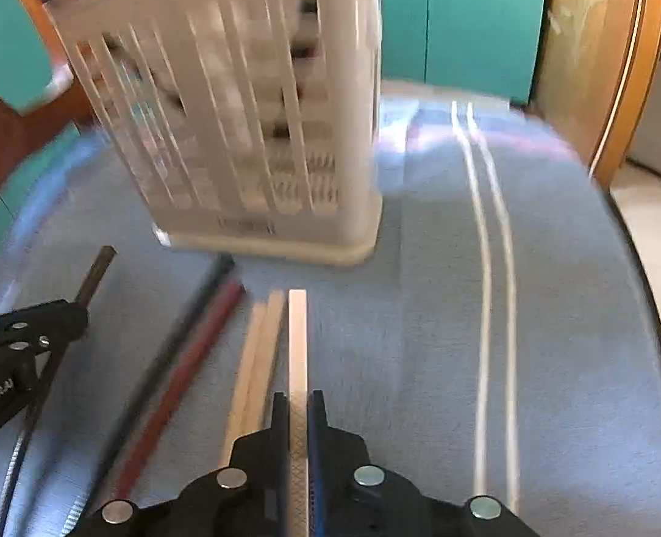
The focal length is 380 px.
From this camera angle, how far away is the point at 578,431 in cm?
12.4

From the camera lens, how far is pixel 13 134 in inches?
7.49

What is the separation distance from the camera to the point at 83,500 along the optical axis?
117 mm

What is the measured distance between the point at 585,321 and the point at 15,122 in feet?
1.261

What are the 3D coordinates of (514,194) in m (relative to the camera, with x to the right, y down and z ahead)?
(0.117, -0.049, 0.215)

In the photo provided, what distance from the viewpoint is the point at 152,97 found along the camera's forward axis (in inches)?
5.68

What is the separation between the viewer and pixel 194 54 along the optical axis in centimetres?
12.5

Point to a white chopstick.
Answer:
(297,341)

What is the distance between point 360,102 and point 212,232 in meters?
0.117

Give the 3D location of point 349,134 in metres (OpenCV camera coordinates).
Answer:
(0.008, -0.055, 0.147)

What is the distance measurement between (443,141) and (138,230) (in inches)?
8.83

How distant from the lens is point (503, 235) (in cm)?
19.6

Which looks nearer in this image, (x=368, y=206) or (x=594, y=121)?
(x=368, y=206)

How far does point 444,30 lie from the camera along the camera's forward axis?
1.197 metres

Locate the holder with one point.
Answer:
[256, 126]

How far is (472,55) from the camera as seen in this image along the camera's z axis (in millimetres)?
1246

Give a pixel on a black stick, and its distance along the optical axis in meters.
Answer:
[166,351], 0.168 meters

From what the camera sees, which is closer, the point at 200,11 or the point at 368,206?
the point at 200,11

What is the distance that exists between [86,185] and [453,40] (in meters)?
1.443

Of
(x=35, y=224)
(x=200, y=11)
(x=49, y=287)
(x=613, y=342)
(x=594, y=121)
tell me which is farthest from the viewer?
(x=594, y=121)
